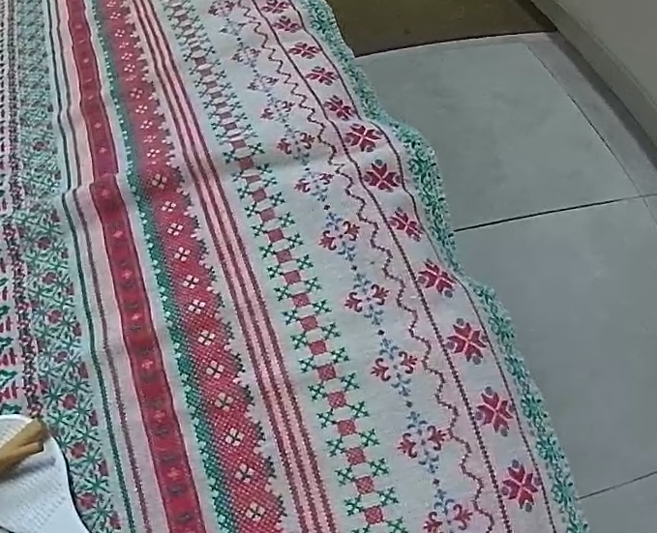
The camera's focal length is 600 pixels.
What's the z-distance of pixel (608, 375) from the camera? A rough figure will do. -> 559 millimeters
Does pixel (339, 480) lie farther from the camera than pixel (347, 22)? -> no
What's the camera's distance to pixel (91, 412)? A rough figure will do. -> 225 millimeters
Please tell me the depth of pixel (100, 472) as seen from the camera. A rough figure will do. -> 211 millimeters
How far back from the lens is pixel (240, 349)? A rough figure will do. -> 235 millimeters
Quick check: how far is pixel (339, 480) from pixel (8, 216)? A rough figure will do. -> 224 millimeters
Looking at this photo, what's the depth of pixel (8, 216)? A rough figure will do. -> 293 millimeters
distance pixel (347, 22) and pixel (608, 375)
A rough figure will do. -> 601 millimeters
